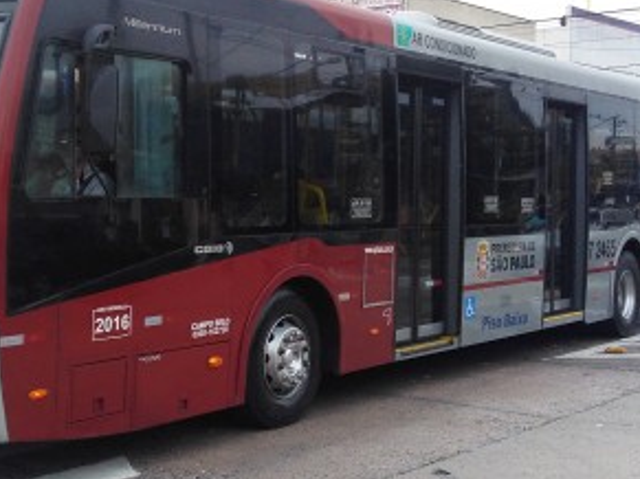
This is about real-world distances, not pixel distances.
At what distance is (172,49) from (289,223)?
1696mm

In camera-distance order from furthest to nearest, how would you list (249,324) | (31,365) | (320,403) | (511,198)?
(511,198)
(320,403)
(249,324)
(31,365)

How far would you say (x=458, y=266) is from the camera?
393 inches

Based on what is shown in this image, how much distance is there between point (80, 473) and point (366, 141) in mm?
3703

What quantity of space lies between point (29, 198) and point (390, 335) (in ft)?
13.7

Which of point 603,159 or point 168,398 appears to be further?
point 603,159

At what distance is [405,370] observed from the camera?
1093 cm

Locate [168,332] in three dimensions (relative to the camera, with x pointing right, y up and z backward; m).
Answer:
(-1.00, -0.62, -6.71)

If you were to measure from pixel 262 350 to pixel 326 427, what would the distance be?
0.95 metres

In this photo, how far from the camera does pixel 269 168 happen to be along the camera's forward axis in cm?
765

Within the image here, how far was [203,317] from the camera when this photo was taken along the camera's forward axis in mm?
7002

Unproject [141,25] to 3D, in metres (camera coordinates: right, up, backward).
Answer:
(-1.15, 1.39, -6.58)

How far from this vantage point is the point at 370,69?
29.0ft

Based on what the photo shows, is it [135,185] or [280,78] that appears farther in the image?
[280,78]

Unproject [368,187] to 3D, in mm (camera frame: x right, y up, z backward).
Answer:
(403, 437, -8757)

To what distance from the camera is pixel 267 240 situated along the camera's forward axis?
24.9 ft

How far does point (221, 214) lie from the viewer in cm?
717

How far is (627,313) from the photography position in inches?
542

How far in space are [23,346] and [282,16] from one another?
3.49m

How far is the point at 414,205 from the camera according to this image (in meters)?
9.45

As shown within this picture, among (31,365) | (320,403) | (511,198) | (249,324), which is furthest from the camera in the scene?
(511,198)

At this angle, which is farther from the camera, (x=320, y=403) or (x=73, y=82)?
(x=320, y=403)

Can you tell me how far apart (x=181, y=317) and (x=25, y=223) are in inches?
56.9
